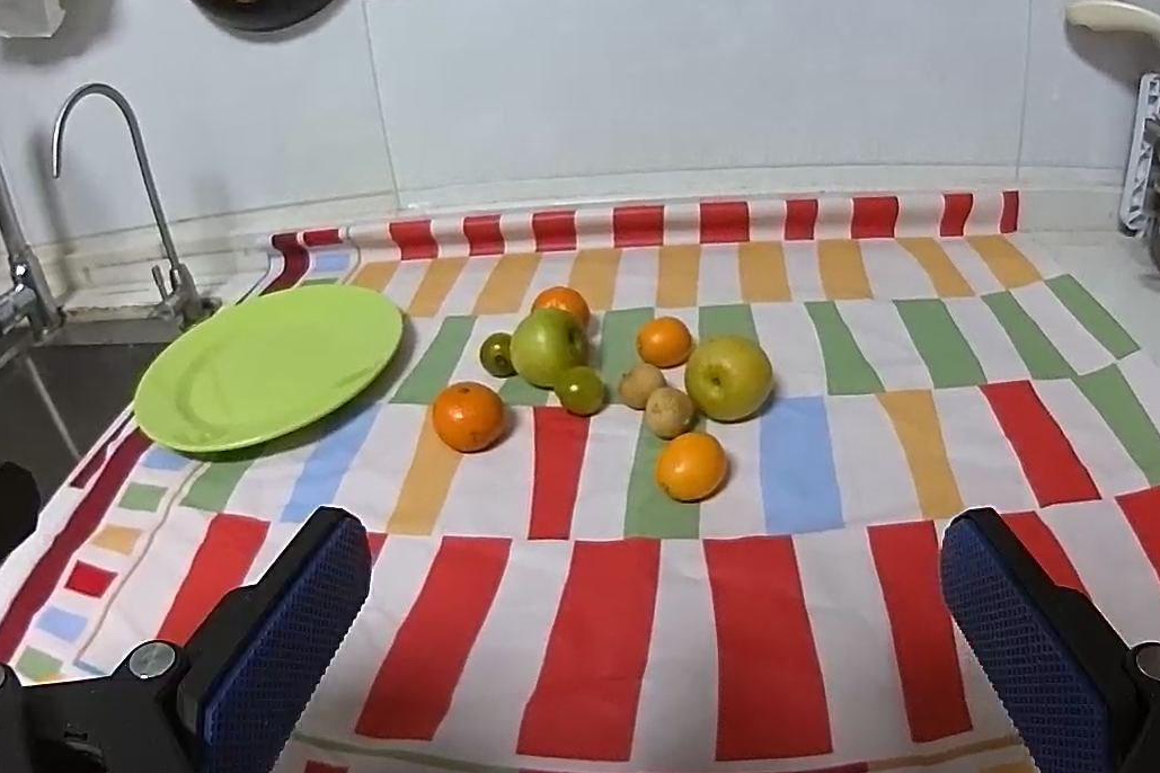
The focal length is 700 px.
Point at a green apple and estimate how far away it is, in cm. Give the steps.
Position in the image: (729, 372)
Edge pixels: (684, 379), (772, 379)
Size in pixels = 772 - 684 = 88 px
Actual size ≈ 4.9 cm
Depth = focal length · actual size / size in pixels = 700 · 4.9 / 88 = 39.0 cm
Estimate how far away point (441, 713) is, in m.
0.239
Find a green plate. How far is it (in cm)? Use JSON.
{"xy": [279, 362], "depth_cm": 47.2}
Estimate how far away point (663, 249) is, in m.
0.606
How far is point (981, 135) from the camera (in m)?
0.581
